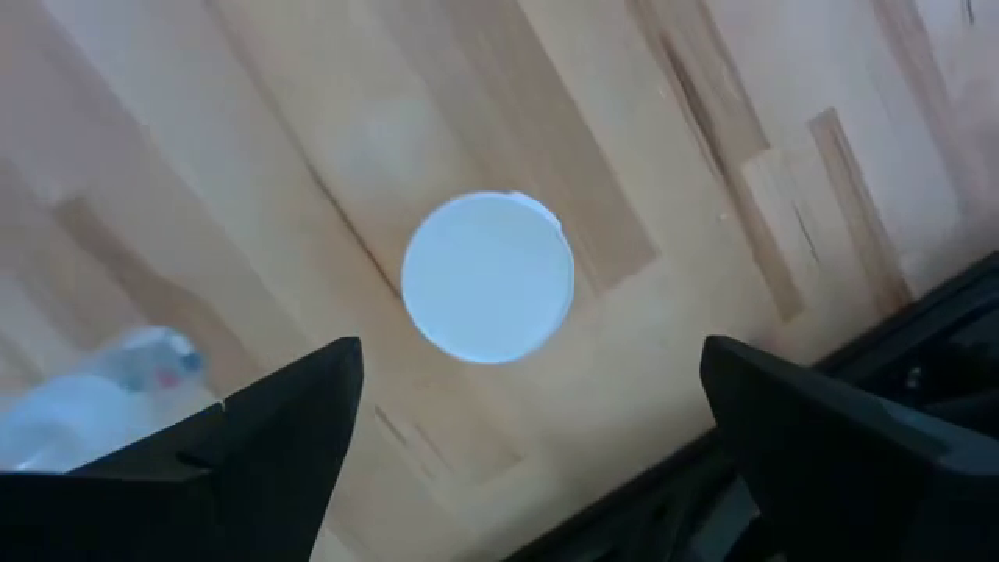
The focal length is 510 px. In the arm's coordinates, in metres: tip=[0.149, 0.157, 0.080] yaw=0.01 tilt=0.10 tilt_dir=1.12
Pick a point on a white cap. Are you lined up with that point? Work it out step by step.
White cap: at (487, 264)
Spot straight below the gripper: (529, 317)
Gap right in the picture ≈ -0.012 m
Gap up in the picture ≈ 0.014 m
Picture right, in the arm's axes = (cos(yaw), sin(yaw)) = (cos(0.01), sin(0.01)) = (1.000, 0.010)
Picture up, in the arm's axes = (-sin(yaw), cos(yaw)) = (-0.010, 1.000)
Move = gap right × picture right + gap up × picture up = -0.012 × (1.000, 0.010) + 0.014 × (-0.010, 1.000) = (-0.012, 0.014) m
Target = tip + move = (0.149, 0.157) + (-0.012, 0.014) = (0.137, 0.171) m
Length of the move = √((-0.012)² + 0.014²) = 0.018 m
Lined up (within 0.02 m)? 0.018 < 0.02, so yes
